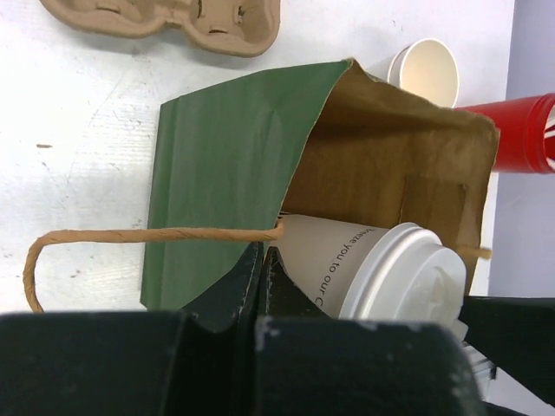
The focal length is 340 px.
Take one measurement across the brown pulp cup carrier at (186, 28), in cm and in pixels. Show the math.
Actual size: about 18.7 cm
Endpoints: (75, 28), (278, 28)
Size in pixels = 278 - 75 = 203 px
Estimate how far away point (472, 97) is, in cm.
57.2
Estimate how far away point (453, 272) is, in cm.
16.0
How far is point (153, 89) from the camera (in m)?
0.358
